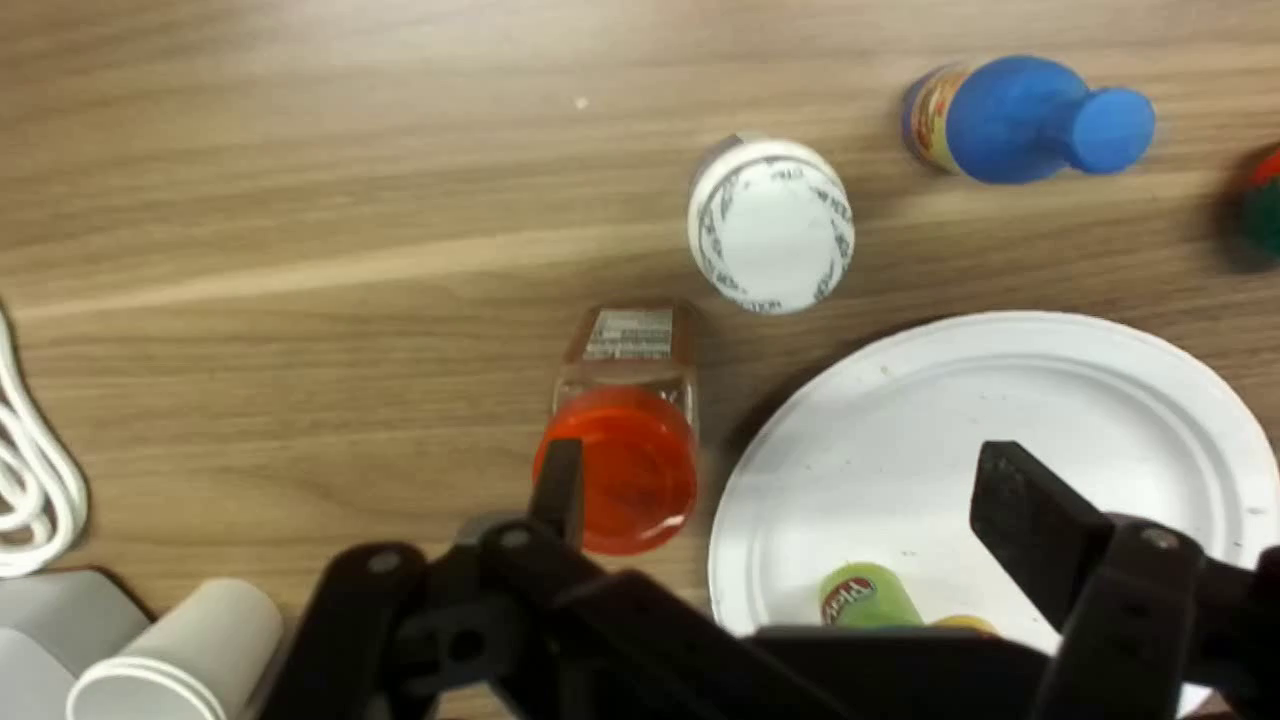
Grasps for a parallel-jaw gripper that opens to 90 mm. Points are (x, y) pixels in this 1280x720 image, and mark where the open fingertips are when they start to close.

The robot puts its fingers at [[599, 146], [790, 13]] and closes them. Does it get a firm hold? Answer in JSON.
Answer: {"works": false, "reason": "misses"}

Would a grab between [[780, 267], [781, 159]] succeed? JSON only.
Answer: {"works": false, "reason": "too_narrow"}

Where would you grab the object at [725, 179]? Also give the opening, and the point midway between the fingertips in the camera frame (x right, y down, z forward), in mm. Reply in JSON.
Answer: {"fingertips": [[674, 270], [863, 159]], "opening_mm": 63, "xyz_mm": [36, -43, 215]}

